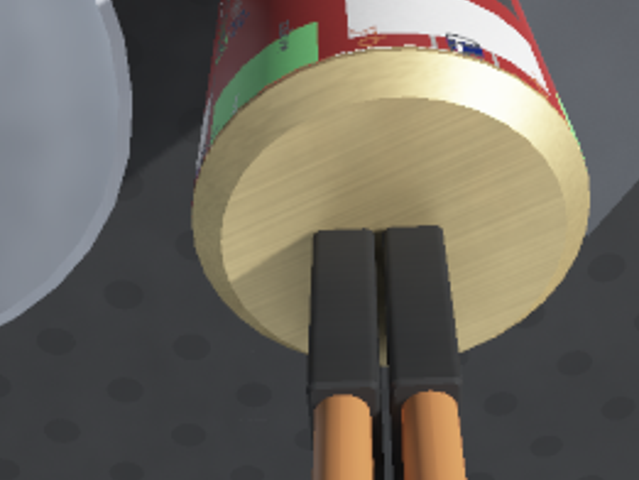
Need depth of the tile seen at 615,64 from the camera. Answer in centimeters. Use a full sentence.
From the lens, the tile seen at 615,64 is about 26.2 cm away.
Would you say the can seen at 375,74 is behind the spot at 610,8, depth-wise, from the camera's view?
Nope.
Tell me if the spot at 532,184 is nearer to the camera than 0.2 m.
Yep.
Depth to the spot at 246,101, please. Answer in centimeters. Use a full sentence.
The depth of the spot at 246,101 is 12.1 cm.
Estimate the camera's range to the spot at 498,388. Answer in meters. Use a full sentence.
The spot at 498,388 sits 0.346 m from the camera.
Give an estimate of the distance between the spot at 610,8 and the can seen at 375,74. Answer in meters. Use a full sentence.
The direct distance between the spot at 610,8 and the can seen at 375,74 works out to 0.158 m.
